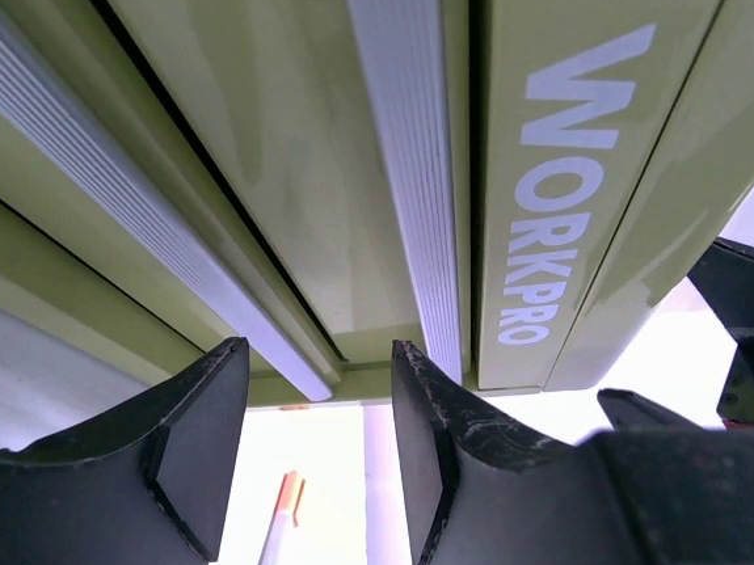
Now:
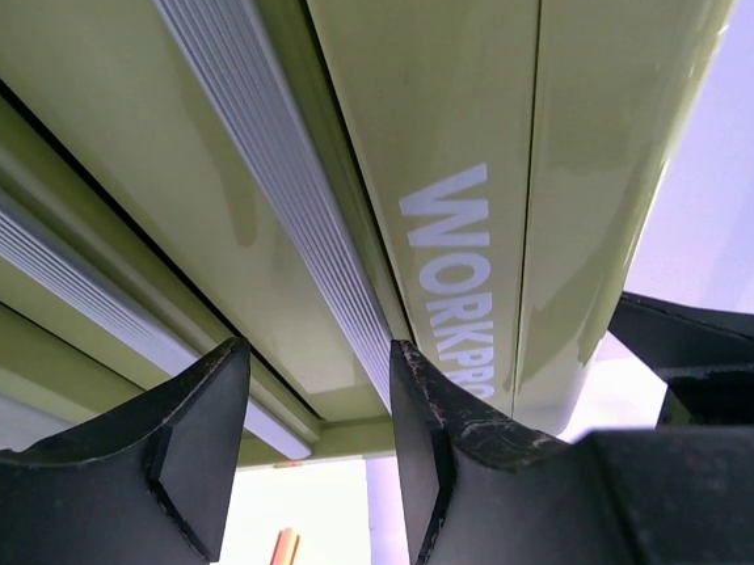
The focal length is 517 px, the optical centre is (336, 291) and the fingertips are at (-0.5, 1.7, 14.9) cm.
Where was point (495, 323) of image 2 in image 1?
[579, 252]
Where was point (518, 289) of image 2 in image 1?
[620, 210]
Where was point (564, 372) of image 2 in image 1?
[625, 318]
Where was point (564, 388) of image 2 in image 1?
[620, 335]
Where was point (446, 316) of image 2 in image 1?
[529, 240]
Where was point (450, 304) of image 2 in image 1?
[538, 226]
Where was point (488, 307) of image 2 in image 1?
[580, 231]
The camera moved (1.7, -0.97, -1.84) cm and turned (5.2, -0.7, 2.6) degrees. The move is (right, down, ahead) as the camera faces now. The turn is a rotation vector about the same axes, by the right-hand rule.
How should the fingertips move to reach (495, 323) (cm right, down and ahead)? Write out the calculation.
In image 1: (579, 252)
Lens distortion: small
Corrected for the turn = (579, 252) rotated by (-5.2, 0.7, -2.6) degrees = (585, 288)
Parallax in x = 585 - 495 = 90 px
Pixels from centre = 585 - 336 = 249 px
Depth = (focal length * move right - pixels from centre * move ahead) / parallax = (517 * 1.7 - 249 * (-1.84)) / 90 = (878.9 - (-458.16)) / 90 = 1337.06 / 90 = 14.9 cm
Right of the camera = (x - centre x) * depth / focal length = (495 - 336) * 14.9 / 517 = 4.6 cm
Down from the camera = (y - centre y) * depth / focal length = (323 - 291) * 14.9 / 517 = 0.9 cm
Offset = (right, down, depth) - fingertips = (4.6, 0.9, 14.9) - (-0.5, 1.7, 14.9) = (5.1, -0.8, 0.0) cm
Would the fingertips close on that exact spot? no
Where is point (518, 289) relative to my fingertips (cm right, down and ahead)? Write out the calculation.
In image 1: (620, 210)
Lens distortion: small
Corrected for the turn = (620, 210) rotated by (-5.2, 0.7, -2.6) degrees = (622, 244)
Parallax in x = 622 - 518 = 104 px
Pixels from centre = 622 - 336 = 286 px
Depth = (focal length * move right - pixels from centre * move ahead) / parallax = (517 * 1.7 - 286 * (-1.84)) / 104 = (878.9 - (-526.24)) / 104 = 1405.14 / 104 = 13.5 cm
Right of the camera = (x - centre x) * depth / focal length = (518 - 336) * 13.5 / 517 = 4.8 cm
Down from the camera = (y - centre y) * depth / focal length = (289 - 291) * 13.5 / 517 = -0.1 cm
Offset = (right, down, depth) - fingertips = (4.8, -0.1, 13.5) - (-0.5, 1.7, 14.9) = (5.3, -1.8, -1.4) cm
Would the fingertips close on that exact spot? no
